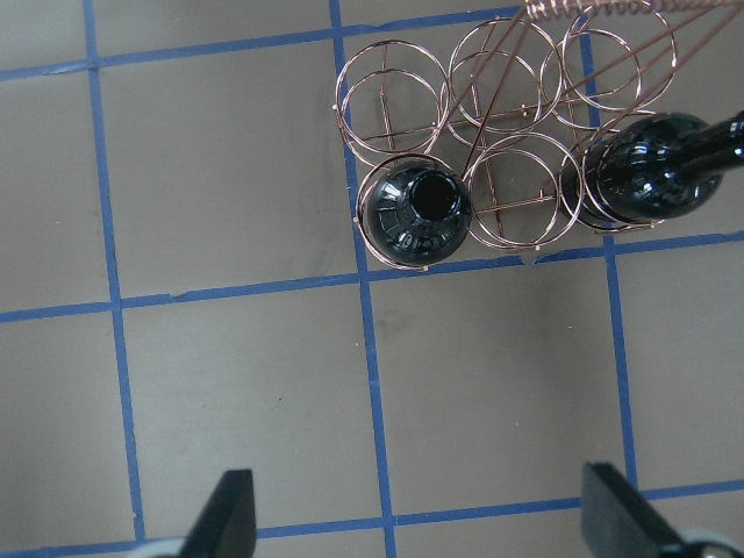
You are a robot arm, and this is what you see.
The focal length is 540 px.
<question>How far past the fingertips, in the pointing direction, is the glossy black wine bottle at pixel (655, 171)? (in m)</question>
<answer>0.196 meters</answer>
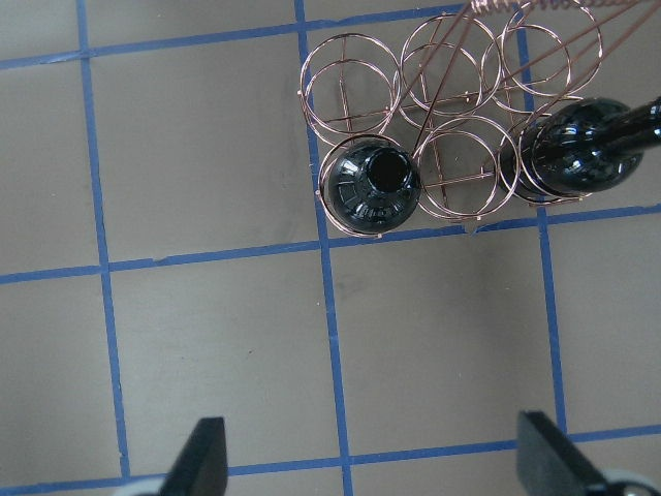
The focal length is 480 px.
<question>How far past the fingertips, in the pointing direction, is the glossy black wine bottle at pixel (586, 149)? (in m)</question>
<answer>0.196 meters</answer>
